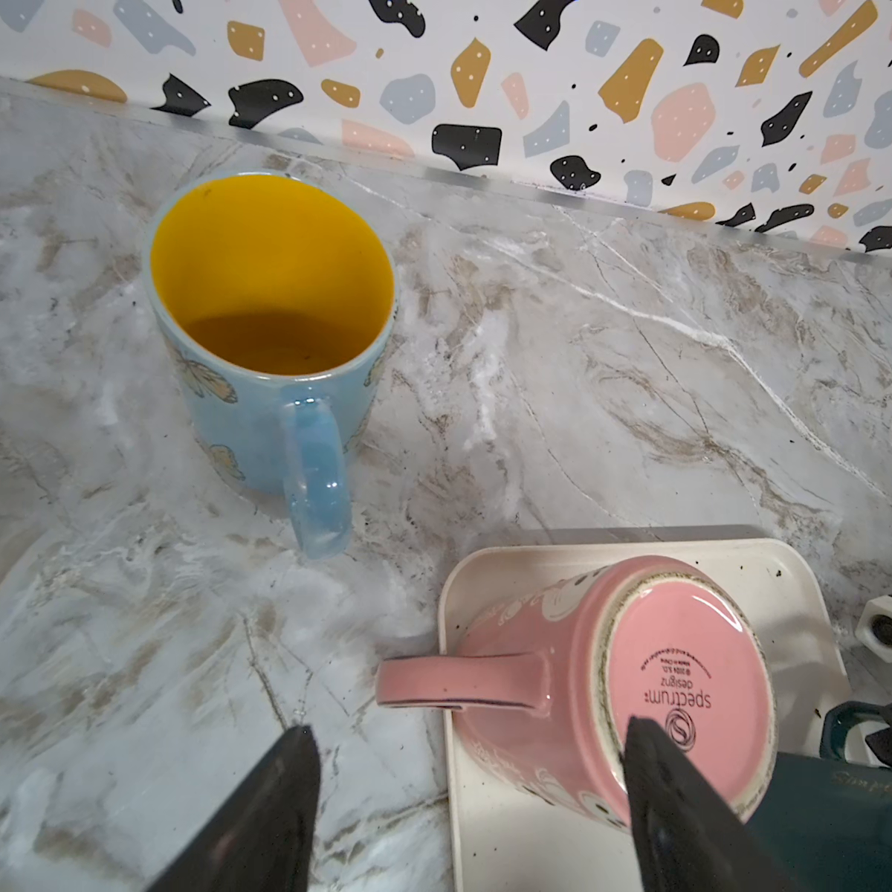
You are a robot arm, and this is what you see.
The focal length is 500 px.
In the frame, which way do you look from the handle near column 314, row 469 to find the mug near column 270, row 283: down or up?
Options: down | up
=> up
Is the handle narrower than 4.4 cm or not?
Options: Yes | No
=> Yes
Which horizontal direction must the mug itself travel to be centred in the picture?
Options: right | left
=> right
